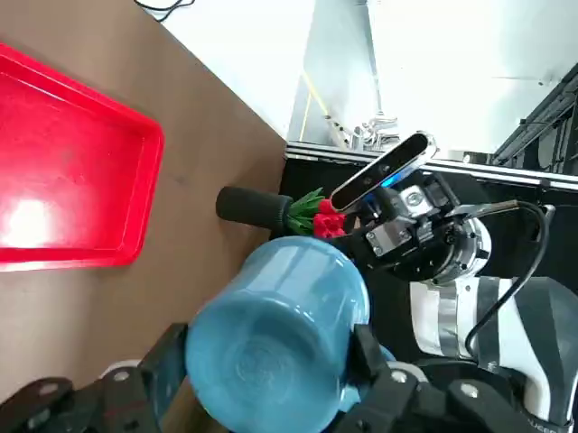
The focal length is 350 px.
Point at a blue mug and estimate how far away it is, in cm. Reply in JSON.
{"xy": [263, 355], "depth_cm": 12.9}
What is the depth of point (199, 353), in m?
0.135
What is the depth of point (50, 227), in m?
0.511
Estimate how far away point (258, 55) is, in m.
1.008
